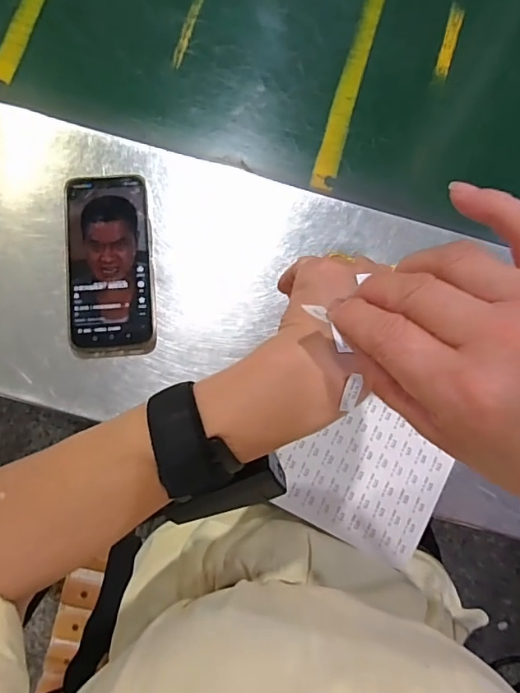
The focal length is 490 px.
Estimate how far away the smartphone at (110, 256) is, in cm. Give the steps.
Edge pixels: (106, 177), (113, 356)
Physical size parallel to the image plane ≈ 16.7 cm
Size in the image = sqrt((113 - 106)^2 + (356 - 177)^2) = 179 px
Depth = focal length * physical size / size in the image = 490 * 16.7 / 179 = 45.7 cm
